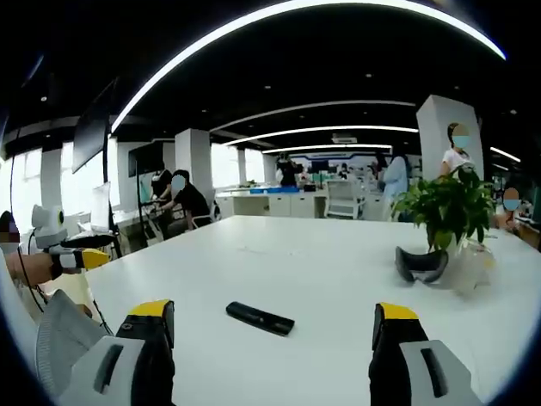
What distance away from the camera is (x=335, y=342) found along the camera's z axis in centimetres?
23.1

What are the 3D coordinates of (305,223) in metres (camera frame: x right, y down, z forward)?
(0.212, 0.121, 1.071)

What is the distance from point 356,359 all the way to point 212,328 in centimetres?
27.6

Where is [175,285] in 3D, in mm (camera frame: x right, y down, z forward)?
(-279, 234, 435)

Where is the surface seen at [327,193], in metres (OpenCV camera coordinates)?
(0.802, -0.133, 2.482)

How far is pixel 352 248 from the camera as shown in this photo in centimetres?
64.2

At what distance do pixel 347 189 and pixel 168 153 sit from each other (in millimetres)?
4060

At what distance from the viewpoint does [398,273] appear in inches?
16.14

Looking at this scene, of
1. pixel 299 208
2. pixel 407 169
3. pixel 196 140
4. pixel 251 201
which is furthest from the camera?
pixel 196 140

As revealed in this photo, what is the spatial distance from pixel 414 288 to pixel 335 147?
5038 mm

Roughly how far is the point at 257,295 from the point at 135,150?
2.036 meters

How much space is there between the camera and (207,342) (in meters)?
0.243

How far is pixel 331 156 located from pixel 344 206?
288.7 cm

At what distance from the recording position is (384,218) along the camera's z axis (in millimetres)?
2196

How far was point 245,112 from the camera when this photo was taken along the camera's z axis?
341.3cm

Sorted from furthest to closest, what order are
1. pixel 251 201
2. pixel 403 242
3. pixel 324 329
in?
pixel 251 201 → pixel 403 242 → pixel 324 329

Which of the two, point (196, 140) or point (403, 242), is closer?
point (403, 242)

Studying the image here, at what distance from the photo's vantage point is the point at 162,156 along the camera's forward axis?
1686 millimetres

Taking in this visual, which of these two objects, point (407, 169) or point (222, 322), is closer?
point (222, 322)

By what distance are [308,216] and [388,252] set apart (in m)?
2.232

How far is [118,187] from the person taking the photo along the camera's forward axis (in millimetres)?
2818

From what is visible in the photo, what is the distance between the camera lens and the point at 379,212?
7.463 ft

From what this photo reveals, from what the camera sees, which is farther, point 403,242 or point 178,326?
point 403,242
